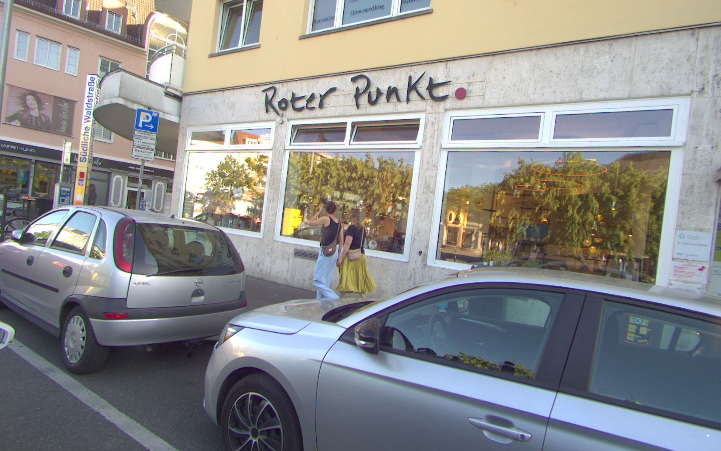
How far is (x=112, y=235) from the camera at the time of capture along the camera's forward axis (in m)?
3.28

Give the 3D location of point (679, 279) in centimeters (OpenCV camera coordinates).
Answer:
(405, 53, 472)

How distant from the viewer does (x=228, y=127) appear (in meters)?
9.29

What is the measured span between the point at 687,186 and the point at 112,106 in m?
11.8

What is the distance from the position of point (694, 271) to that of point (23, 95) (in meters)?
29.7

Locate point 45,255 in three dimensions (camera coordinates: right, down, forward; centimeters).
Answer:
(-313, 19, 366)

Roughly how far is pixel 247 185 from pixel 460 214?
1131cm

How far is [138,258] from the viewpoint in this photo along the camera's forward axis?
3272mm

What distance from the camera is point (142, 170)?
24.8 m

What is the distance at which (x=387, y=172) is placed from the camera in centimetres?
1235

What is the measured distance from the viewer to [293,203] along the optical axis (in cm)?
861

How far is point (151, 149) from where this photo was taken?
7.57 metres

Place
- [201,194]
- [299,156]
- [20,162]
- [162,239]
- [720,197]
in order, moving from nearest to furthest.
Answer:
[162,239]
[720,197]
[299,156]
[201,194]
[20,162]

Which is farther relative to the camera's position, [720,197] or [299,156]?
[299,156]

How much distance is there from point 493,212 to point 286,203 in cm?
650

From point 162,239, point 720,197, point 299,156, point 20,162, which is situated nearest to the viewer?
point 162,239

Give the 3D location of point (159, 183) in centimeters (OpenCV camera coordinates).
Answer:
(-1398, -344, 2550)

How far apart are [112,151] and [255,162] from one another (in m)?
14.4

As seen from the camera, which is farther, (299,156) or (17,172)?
(17,172)

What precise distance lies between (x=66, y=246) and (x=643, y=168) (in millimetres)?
10489

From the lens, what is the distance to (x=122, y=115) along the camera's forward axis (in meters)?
10.2

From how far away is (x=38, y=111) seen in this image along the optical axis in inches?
844

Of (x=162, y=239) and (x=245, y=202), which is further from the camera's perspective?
(x=245, y=202)
